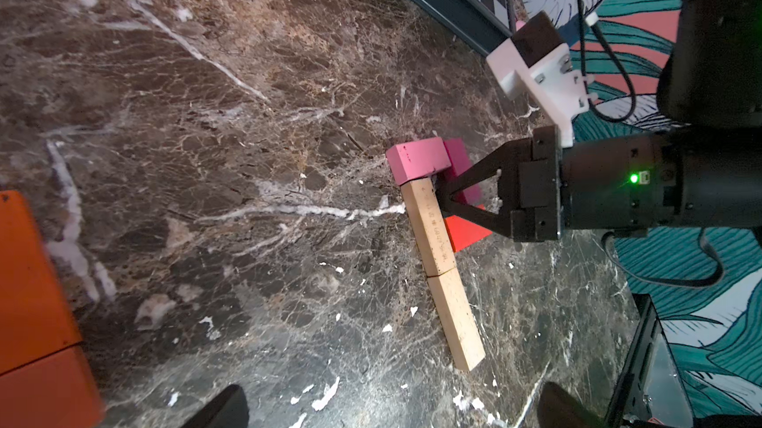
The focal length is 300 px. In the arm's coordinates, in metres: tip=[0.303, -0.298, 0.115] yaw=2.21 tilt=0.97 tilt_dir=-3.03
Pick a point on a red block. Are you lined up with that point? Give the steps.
Red block: at (467, 233)
Going straight down, the gripper lands at: (285, 372)
Error right in the image ≈ 0.147 m
Error up in the image ≈ 0.101 m
Image right, in the arm's axes = (cos(yaw), sin(yaw)) = (cos(2.21), sin(2.21)) = (-0.597, 0.803)
Image up, in the arm's axes = (-sin(yaw), cos(yaw)) = (-0.803, -0.597)
Move = error right · image right + error up · image up = 0.147 · (-0.597, 0.803) + 0.101 · (-0.803, -0.597) = (-0.169, 0.058) m
Goal = tip + move = (0.303, -0.298) + (-0.169, 0.058) = (0.134, -0.240) m
Length of the move = √((-0.169)² + 0.058²) = 0.179 m
Lined up (within 0.02 m)? 0.179 ≥ 0.02, so no
